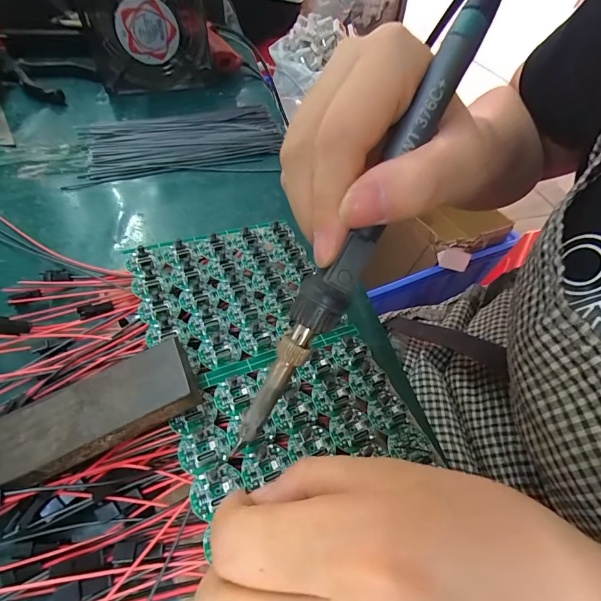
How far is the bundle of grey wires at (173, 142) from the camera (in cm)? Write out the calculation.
Endpoints: (85, 157), (284, 130)
True size ≈ 19.6 cm
Apparent size = sqrt((284 - 85)^2 + (157 - 130)^2) = 201 px
Focal length ≈ 380 px
Depth = focal length * true size / apparent size = 380 * 19.6 / 201 = 37.1 cm
